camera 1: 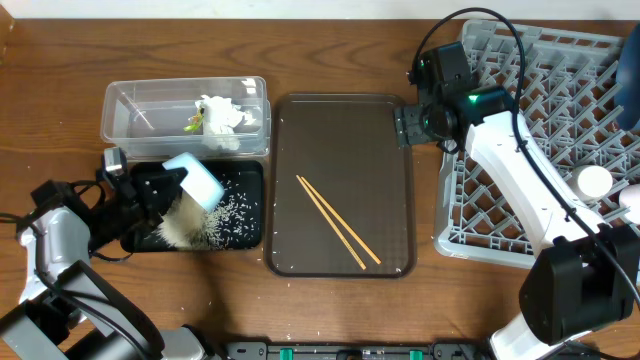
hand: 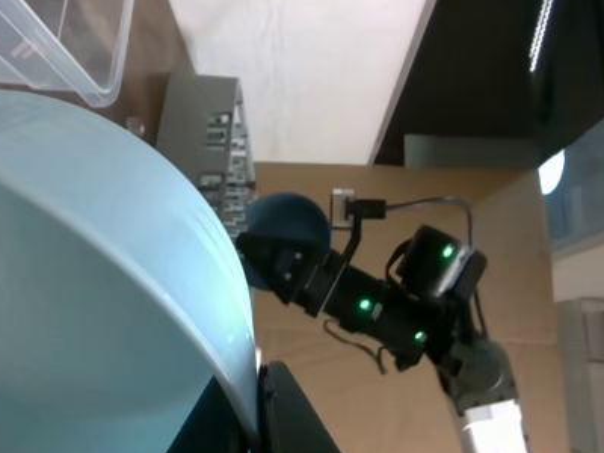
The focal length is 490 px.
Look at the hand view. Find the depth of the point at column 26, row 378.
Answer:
14.1 centimeters
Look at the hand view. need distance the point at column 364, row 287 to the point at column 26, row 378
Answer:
37.0 centimeters
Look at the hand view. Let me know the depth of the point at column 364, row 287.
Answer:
48.3 centimeters
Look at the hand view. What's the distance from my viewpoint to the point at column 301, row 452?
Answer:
6.1 centimeters
